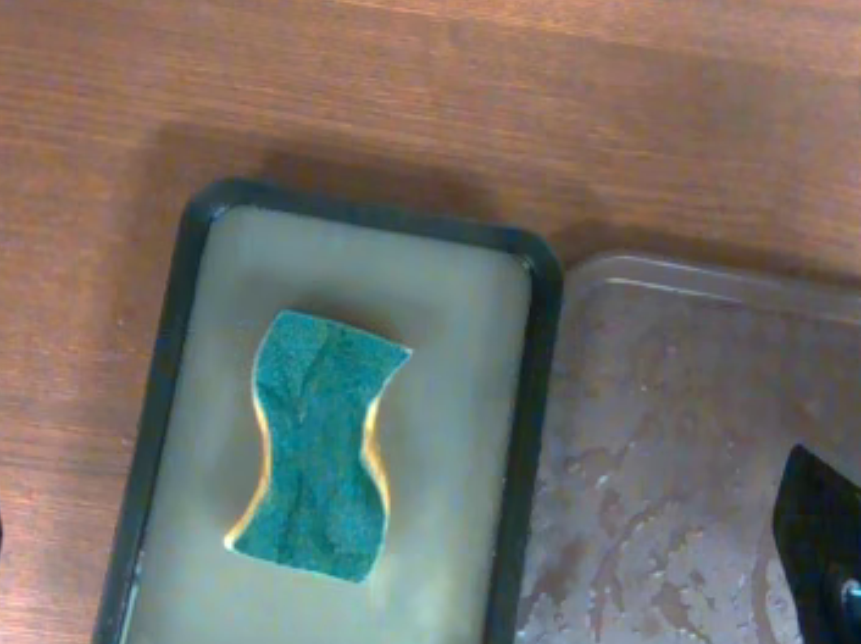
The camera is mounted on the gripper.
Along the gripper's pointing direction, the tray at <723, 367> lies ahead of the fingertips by 11 in.
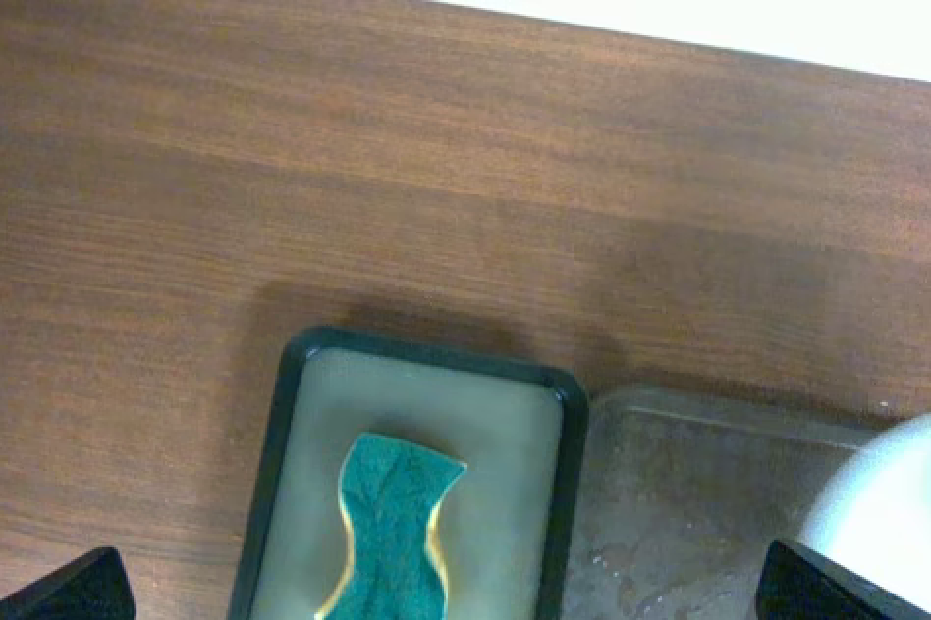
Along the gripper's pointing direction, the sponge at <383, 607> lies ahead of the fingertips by 8 in.
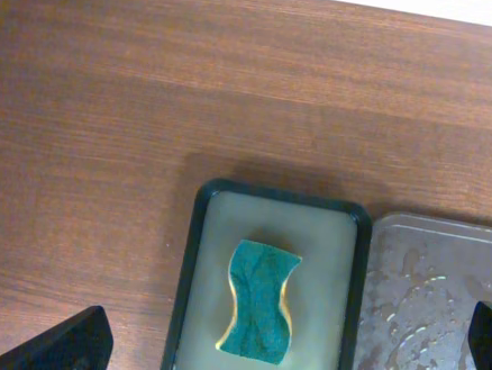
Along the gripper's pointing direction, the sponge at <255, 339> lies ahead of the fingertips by 8 in.
